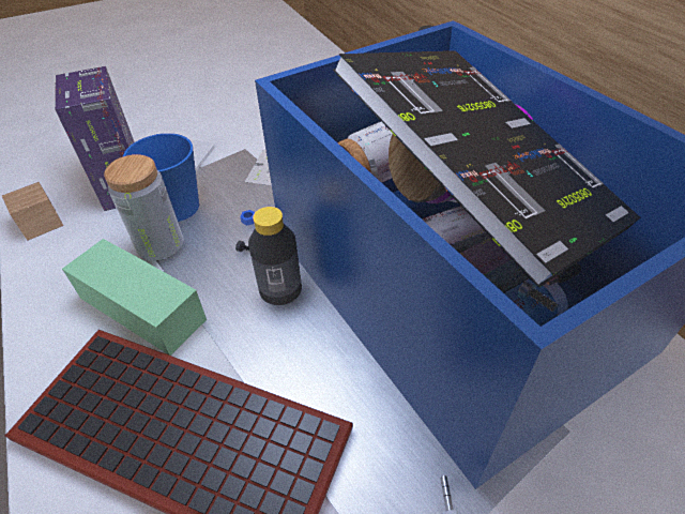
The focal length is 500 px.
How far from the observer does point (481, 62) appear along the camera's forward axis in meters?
0.570

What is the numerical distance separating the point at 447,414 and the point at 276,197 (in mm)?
321

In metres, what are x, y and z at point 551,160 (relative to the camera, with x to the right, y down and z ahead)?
(0.186, -0.086, 0.446)

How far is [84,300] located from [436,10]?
82.2 cm

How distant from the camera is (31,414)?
47.9cm

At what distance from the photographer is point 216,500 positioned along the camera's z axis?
421 mm

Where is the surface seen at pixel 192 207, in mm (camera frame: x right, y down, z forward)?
(-207, -68, 688)

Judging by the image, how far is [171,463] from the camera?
444mm

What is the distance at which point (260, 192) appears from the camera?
73.1cm

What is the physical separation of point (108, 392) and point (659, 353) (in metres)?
0.568

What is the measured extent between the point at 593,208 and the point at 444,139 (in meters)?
0.141

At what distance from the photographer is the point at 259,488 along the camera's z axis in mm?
427

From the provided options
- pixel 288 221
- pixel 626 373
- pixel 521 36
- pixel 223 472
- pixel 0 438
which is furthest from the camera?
pixel 0 438

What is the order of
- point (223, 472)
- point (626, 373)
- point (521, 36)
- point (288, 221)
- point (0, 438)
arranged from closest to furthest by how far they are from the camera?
point (223, 472) → point (626, 373) → point (288, 221) → point (521, 36) → point (0, 438)

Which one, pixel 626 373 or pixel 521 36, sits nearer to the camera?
pixel 626 373

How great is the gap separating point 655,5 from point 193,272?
65.0 centimetres

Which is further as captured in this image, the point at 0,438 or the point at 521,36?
the point at 0,438

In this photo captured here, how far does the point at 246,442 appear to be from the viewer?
455mm

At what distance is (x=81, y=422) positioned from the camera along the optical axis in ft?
1.550

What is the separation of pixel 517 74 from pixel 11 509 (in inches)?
25.14

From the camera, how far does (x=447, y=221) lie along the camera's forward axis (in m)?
0.612

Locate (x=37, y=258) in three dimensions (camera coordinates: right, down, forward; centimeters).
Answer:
(-39.6, 0.2, 65.1)
